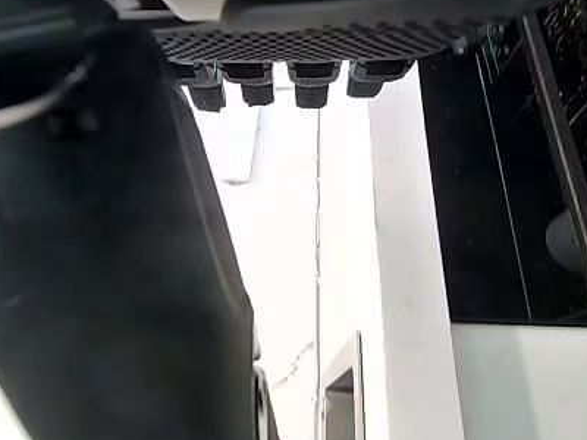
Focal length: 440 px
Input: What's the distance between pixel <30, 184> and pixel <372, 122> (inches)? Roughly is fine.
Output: Approximately 11in
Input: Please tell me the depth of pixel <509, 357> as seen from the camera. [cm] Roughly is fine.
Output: Approximately 28cm
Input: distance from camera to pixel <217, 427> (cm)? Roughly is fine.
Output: Approximately 7cm
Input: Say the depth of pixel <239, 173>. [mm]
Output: Approximately 915mm
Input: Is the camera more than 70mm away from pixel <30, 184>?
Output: No
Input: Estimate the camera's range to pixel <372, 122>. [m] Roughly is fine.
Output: Approximately 0.30m
